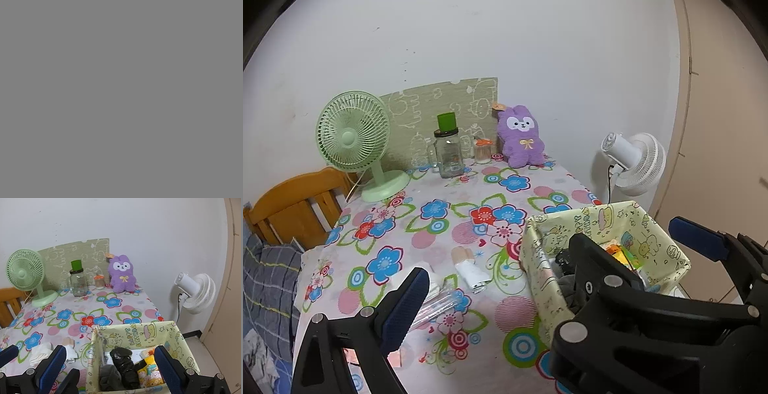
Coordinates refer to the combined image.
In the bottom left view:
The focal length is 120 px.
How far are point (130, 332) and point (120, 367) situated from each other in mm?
81

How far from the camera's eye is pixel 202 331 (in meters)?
1.169

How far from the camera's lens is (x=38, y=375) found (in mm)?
52

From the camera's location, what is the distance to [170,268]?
77.5 cm

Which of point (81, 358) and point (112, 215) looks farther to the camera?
point (112, 215)

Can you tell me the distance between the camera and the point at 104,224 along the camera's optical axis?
58.9 cm

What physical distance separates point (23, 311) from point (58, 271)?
0.321 m

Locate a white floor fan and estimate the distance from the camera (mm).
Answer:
(196, 293), 646 mm

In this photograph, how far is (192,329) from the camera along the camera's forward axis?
1.164m

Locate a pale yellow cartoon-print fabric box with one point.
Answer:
(130,334)

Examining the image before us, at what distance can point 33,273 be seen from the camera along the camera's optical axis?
427mm

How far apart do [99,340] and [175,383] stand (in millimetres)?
212

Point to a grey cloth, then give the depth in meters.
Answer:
(109,377), 0.180 meters

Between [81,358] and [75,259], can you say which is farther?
[75,259]

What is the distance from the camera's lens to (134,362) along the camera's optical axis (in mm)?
266

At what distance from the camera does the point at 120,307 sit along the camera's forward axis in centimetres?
50.6

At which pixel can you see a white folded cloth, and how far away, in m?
(41, 354), 0.233 m

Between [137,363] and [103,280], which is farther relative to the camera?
[103,280]

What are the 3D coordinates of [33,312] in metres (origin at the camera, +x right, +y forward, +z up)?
(-0.441, 0.492, -0.066)

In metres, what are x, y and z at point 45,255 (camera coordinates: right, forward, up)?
(-0.443, 0.590, 0.267)

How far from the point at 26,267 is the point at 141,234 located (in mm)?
634
